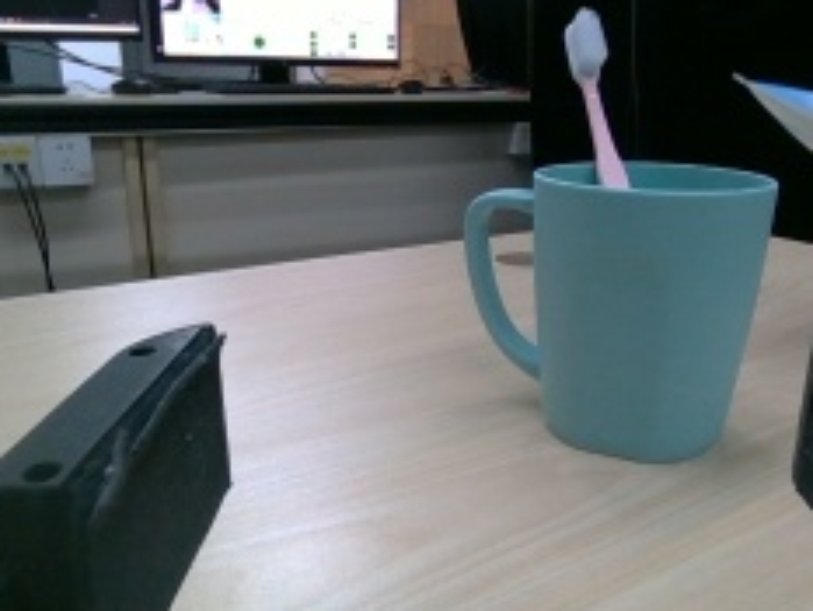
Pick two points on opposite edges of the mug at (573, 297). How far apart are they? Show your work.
Physical size ≈ 10.9 cm
Edge pixels: (473, 282), (748, 325)
Apparent size = √((748 − 473)² + (325 − 282)²) = 278 px
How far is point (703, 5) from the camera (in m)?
1.497
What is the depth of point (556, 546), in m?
0.231
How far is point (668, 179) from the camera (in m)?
0.315
